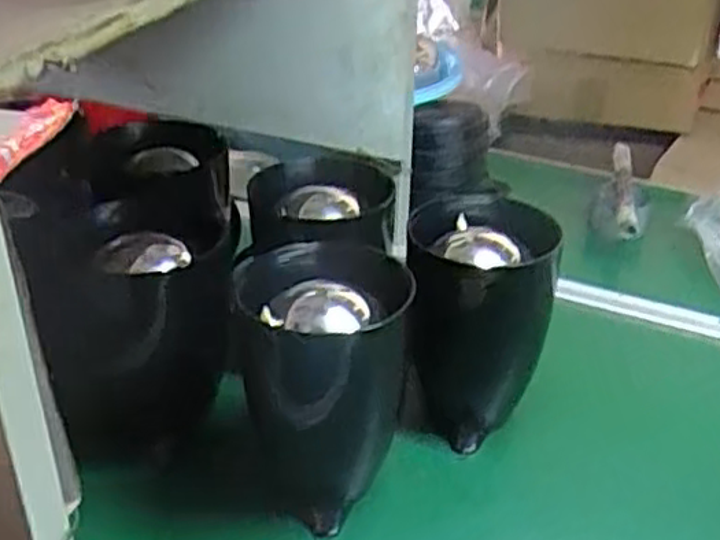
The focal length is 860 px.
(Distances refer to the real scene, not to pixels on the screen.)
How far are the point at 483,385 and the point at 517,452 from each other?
65 mm

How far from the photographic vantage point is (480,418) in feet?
2.486

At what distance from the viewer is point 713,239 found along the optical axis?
1.048 metres

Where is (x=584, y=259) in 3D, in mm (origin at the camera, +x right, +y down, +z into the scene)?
(297, -14, 1116)

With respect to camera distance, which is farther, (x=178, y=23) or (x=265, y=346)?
(x=178, y=23)

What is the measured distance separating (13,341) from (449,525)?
35.2cm

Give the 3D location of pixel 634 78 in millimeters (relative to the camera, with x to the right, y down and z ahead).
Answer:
(528, -368, 1615)

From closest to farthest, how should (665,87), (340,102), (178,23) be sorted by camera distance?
(178,23) → (340,102) → (665,87)

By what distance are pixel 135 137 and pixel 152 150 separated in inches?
2.67

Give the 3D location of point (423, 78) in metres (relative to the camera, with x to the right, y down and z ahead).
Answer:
(0.089, -0.268, 1.198)

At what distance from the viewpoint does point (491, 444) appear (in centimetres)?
73.2

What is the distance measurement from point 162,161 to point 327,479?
1.153 ft

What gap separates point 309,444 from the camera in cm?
69.8

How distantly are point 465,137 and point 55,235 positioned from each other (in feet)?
1.656

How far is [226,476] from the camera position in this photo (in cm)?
69.3

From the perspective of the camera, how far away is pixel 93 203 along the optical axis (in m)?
0.738

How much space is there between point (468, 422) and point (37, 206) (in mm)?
410

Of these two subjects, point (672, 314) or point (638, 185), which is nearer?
point (672, 314)

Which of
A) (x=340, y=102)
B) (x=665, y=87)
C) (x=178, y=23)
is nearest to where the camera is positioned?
(x=178, y=23)

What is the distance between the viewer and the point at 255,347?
2.348ft

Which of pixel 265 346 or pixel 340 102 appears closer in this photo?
pixel 265 346

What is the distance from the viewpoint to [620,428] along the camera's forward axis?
736 mm

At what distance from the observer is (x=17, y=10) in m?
0.691
